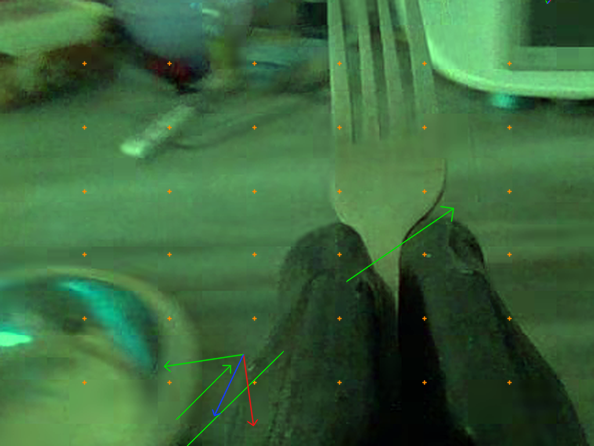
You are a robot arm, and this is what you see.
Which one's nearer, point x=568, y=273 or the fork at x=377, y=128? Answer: I'd say the fork at x=377, y=128.
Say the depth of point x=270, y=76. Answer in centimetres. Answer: It's roughly 46.7 centimetres from the lens.
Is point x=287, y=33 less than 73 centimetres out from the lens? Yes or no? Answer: Yes
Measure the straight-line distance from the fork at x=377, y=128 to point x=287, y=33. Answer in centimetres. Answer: That's roughly 45.0 centimetres.
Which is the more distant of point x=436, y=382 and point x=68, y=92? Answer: Point x=68, y=92 sits farther back.
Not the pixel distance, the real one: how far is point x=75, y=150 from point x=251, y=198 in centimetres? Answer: About 15.2 centimetres, straight-line.
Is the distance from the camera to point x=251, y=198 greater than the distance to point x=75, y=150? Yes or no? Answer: No
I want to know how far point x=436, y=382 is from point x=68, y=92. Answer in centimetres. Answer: Roughly 48.6 centimetres in a straight line.
